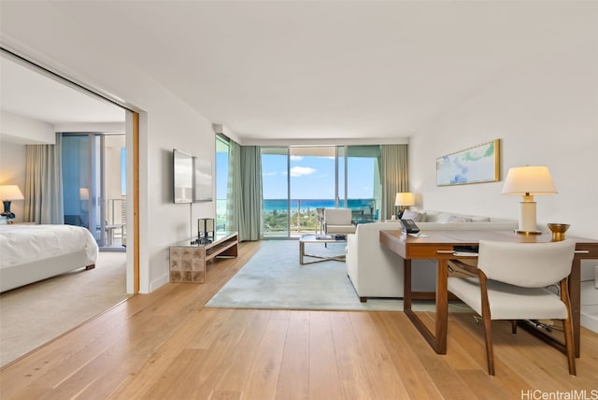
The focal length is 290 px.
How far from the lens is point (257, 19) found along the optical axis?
2.13m

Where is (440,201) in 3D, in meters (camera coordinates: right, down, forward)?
(2.43, 0.02, 4.99)

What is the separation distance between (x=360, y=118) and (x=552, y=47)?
266cm

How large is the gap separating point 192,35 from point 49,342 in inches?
100.0

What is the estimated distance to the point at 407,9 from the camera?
2.03 meters

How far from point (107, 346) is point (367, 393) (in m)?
1.79

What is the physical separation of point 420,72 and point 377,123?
7.47ft

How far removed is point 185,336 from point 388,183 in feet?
18.6

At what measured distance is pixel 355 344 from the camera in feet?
6.83

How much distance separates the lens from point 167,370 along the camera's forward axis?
69.6 inches

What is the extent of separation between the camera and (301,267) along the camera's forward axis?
13.8 ft

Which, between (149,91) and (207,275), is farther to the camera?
(207,275)

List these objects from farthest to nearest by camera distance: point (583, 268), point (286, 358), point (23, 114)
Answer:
point (23, 114) → point (583, 268) → point (286, 358)

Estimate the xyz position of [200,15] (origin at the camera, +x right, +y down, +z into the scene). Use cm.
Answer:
(-70, -132, 208)

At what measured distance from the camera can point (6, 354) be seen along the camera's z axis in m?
1.95

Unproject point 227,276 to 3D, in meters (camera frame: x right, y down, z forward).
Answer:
(-0.94, 1.00, 3.83)

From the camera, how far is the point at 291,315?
102 inches

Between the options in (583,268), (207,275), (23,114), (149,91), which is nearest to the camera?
(583,268)

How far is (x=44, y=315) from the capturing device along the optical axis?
2.59 meters

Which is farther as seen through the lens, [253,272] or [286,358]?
[253,272]

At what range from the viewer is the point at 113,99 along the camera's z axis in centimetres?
271

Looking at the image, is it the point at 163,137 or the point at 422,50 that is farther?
the point at 163,137

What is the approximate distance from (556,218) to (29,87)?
19.3 feet
